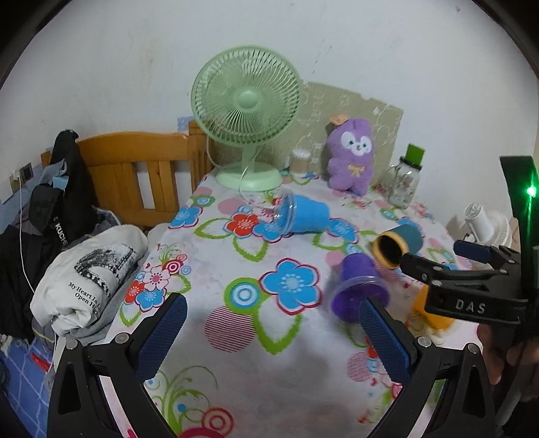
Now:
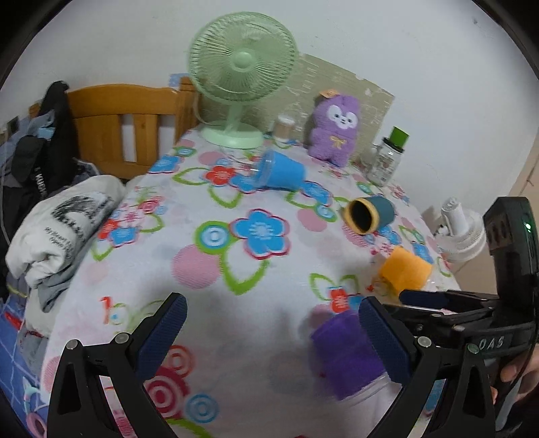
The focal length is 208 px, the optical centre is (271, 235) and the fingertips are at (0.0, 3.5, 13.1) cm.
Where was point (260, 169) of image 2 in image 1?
[283, 215]
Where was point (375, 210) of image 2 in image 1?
[403, 241]
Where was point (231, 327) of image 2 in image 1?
[269, 387]
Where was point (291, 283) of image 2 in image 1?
[326, 334]
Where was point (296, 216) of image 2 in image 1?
[325, 260]
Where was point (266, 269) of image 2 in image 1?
[301, 324]
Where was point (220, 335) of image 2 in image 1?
[258, 395]
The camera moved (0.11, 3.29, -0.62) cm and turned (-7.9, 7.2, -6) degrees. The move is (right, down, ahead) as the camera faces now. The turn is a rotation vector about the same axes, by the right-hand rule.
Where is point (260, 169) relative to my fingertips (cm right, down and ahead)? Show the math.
Same point in image 1: (283, 215)
Lens distortion: too large to triangulate
Depth ≈ 35.2 cm
Right of the camera ≈ -1.8 cm
Down from the camera ≈ -11.5 cm
From the fingertips = (right, down, depth) − fingertips = (-1.8, -11.5, 35.2) − (0.0, 3.5, 13.1) = (-1.8, -15.0, 22.1) cm
Between the fingers? no
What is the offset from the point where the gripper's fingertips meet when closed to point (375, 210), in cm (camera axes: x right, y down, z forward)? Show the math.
Same point in image 1: (403, 241)
Lens distortion: too large to triangulate
Depth ≈ 31.7 cm
Right of the camera ≈ 17.6 cm
Down from the camera ≈ -4.2 cm
From the fingertips = (right, down, depth) − fingertips = (17.6, -4.2, 31.7) − (0.0, 3.5, 13.1) = (17.6, -7.7, 18.6) cm
Between the fingers? no
